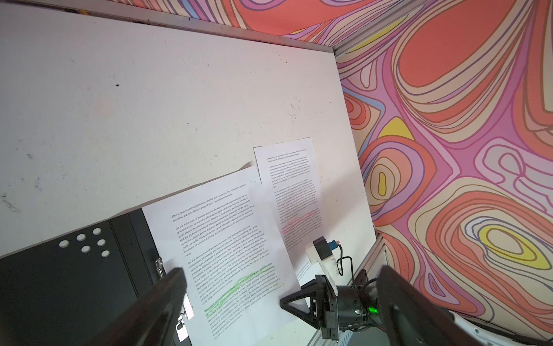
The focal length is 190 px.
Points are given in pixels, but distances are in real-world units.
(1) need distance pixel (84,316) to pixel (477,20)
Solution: 94.9 cm
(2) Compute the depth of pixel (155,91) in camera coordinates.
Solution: 31.3 cm
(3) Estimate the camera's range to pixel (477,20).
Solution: 49.3 cm
